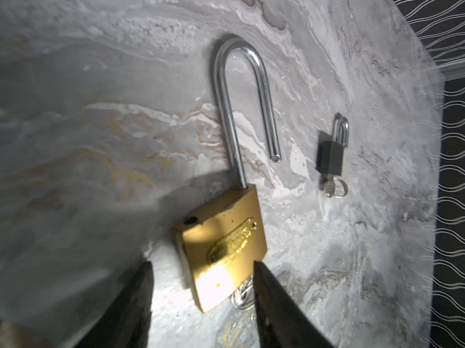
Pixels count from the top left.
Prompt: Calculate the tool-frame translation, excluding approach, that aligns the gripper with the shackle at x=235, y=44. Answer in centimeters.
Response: Right: 2.1 centimeters, up: 9.5 centimeters.

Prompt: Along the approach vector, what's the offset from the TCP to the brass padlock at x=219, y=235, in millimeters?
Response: 14 millimeters.

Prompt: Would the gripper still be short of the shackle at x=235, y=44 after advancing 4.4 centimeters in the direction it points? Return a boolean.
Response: True

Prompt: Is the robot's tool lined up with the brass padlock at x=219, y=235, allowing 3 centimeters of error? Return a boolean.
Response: True

